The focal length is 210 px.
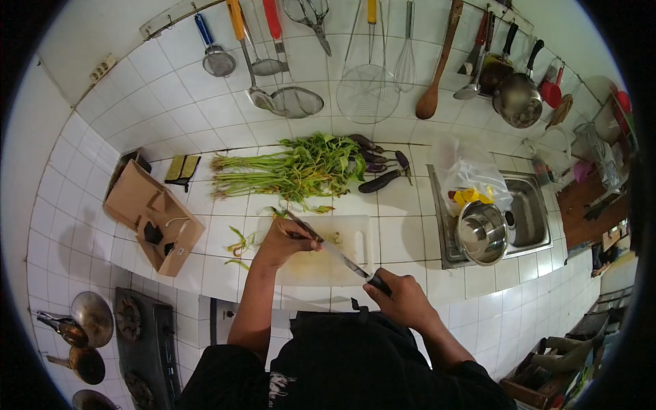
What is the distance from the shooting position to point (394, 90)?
508 mm

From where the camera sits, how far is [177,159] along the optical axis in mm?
849

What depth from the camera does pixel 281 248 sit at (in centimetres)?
36.0

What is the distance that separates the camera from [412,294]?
0.976ft

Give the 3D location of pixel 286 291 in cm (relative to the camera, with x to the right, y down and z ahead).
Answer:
(-11.1, 27.6, 60.9)

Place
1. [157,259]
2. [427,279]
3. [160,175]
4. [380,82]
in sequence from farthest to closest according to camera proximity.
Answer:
[160,175]
[157,259]
[427,279]
[380,82]

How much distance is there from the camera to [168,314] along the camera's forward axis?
0.70 m

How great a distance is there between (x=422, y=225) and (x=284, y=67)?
25.24 inches

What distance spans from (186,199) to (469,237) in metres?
1.14

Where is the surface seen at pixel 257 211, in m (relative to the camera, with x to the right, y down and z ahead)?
(-0.228, 0.031, 0.726)

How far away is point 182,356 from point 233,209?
840 millimetres

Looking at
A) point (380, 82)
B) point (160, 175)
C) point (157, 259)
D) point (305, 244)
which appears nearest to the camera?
point (305, 244)

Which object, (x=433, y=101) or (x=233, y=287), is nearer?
(x=433, y=101)

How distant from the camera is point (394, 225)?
670 mm

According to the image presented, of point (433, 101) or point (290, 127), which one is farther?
point (290, 127)

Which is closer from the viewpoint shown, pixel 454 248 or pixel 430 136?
pixel 454 248

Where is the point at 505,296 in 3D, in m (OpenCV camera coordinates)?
(1.595, 0.820, 1.165)

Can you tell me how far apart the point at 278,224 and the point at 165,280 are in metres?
0.69

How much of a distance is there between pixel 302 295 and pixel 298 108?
574mm

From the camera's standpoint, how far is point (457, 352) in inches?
10.27

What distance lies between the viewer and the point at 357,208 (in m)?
0.70

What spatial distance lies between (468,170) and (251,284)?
2.206 feet

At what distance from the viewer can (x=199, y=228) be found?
0.69 meters
